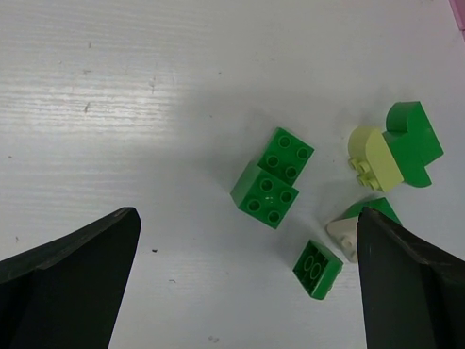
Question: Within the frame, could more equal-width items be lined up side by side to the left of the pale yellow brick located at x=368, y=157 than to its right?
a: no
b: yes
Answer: b

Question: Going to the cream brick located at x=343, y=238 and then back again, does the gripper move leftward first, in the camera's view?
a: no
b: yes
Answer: a

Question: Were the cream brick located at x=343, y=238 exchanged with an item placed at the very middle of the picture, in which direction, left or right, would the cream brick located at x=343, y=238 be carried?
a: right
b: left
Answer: b

